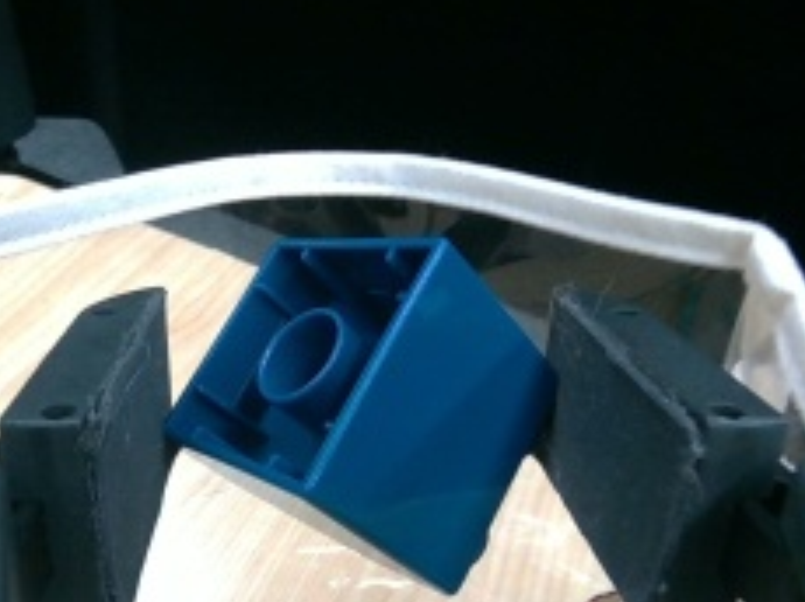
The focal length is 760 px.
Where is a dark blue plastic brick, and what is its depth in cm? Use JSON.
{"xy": [365, 411], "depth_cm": 9.3}
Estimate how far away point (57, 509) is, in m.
0.079
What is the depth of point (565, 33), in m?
0.857
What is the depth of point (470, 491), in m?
0.103
